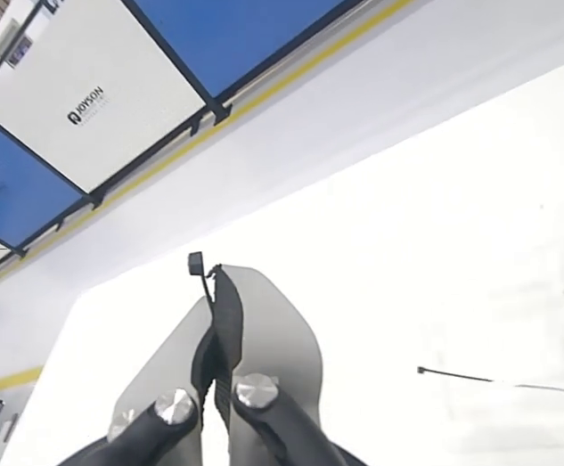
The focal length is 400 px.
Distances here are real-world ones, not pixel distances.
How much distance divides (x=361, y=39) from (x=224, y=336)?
87.08 inches

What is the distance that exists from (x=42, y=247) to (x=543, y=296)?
3641 mm

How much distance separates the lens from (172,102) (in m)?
2.422

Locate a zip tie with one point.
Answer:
[195,265]

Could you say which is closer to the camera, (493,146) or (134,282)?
(493,146)

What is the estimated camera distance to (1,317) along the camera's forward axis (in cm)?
284.3

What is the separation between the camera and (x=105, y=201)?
2.889 metres

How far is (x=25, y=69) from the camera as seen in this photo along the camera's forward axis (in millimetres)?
2245

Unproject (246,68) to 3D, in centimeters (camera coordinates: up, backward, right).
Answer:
(85.9, -228.7, -21.1)

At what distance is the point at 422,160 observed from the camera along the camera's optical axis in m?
0.465

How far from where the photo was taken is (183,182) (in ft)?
7.582

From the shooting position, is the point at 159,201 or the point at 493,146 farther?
the point at 159,201

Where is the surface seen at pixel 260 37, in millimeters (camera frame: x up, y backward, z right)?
(959, -2185, -128)

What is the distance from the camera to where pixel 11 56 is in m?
2.220

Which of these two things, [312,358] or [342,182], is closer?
[312,358]

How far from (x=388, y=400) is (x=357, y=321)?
0.277 ft

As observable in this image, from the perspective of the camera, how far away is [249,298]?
109 mm

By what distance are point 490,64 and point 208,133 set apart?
1522 mm
